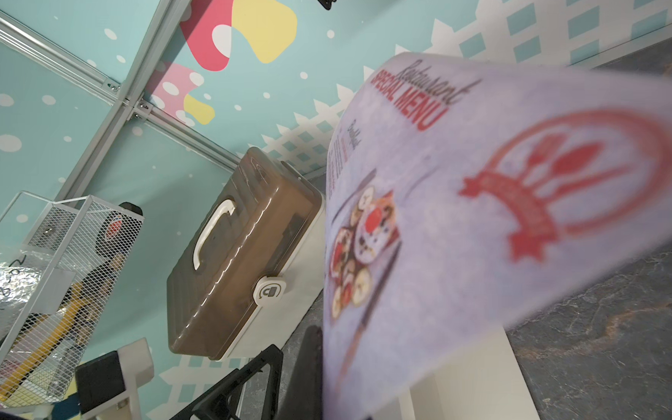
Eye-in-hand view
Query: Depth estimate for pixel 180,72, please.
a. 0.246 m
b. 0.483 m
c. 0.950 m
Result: b. 0.483 m
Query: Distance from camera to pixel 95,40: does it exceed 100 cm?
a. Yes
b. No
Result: b. No
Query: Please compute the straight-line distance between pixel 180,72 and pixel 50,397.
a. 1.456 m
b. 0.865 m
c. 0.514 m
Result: c. 0.514 m
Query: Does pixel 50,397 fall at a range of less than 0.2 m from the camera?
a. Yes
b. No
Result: b. No
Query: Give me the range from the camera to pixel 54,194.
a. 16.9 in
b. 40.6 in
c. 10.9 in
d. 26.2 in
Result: a. 16.9 in
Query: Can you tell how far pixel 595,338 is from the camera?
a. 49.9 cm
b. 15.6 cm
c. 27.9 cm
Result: c. 27.9 cm
